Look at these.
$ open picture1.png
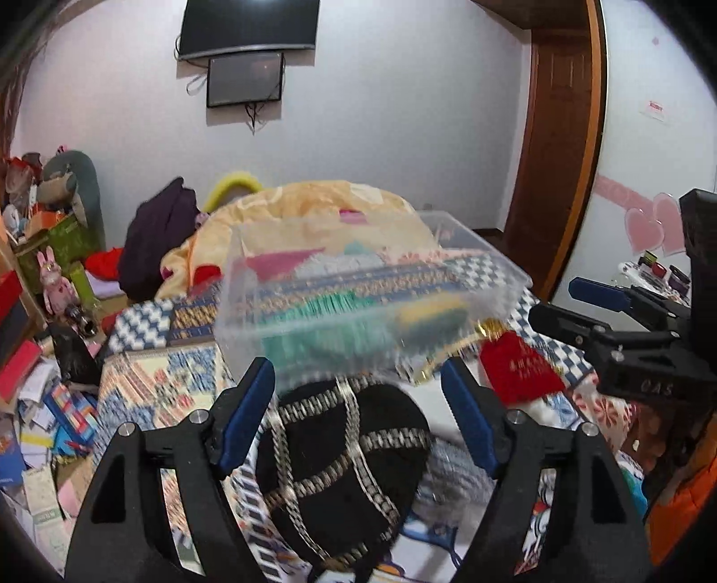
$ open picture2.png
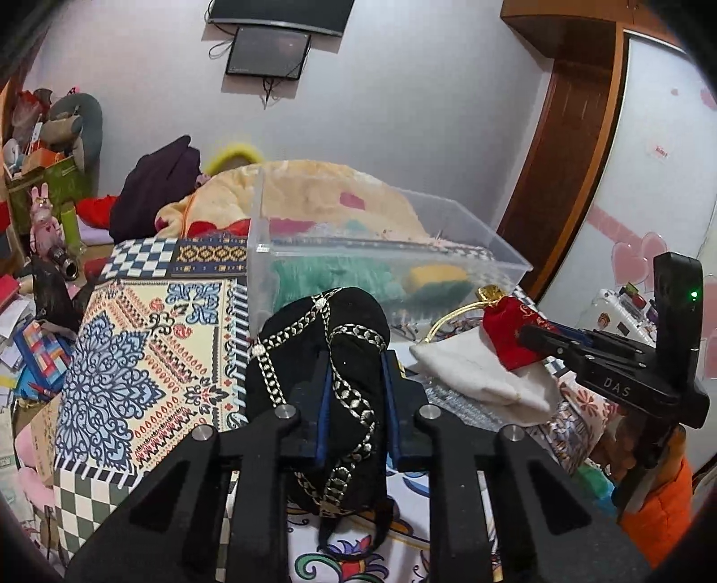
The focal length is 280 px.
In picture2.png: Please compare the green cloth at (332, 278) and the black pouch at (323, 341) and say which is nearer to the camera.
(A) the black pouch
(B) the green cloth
A
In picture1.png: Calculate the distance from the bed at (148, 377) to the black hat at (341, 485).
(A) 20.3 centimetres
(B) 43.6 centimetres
A
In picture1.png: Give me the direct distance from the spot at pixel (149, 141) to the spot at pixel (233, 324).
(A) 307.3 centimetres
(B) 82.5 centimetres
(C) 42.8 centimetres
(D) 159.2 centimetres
D
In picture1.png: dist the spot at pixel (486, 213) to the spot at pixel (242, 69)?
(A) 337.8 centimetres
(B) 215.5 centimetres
B
